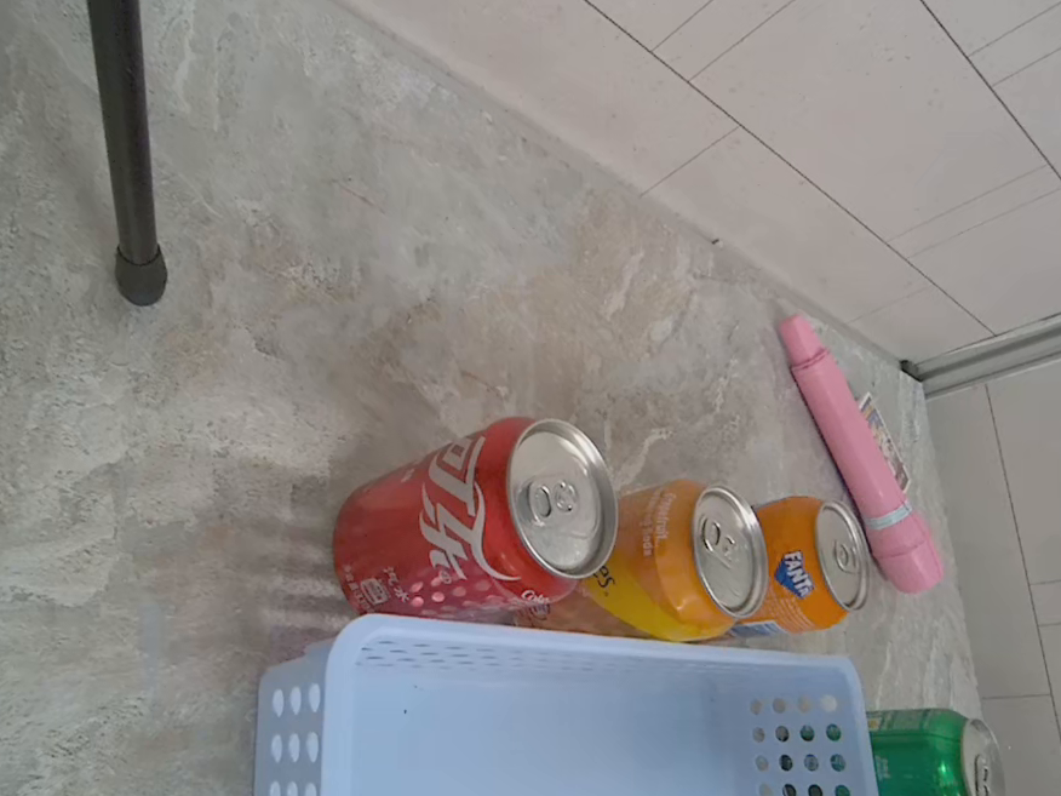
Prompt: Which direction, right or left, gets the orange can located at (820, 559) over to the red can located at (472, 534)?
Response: left

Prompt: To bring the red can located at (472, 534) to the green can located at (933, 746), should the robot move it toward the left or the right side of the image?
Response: right

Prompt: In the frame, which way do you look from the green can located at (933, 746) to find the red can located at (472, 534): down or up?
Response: up

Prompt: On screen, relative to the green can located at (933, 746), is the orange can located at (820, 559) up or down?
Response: up

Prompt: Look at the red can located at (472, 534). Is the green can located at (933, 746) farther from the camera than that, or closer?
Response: farther

